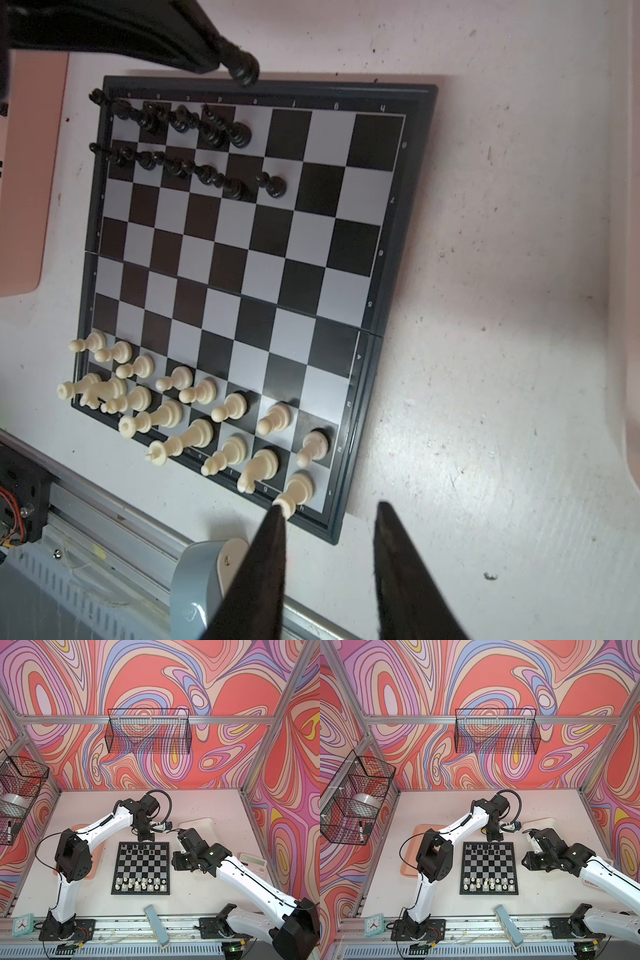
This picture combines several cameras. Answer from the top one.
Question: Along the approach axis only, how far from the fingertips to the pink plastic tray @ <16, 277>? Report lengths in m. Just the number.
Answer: 0.246

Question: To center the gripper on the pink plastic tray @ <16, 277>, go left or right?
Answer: left

